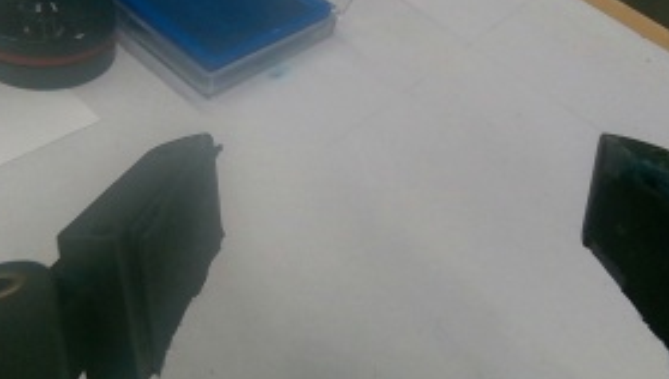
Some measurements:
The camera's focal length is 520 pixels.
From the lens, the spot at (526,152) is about 251 mm away.
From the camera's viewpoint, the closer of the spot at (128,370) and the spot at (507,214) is the spot at (128,370).
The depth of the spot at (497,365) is 176 mm.
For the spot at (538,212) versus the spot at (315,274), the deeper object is the spot at (538,212).
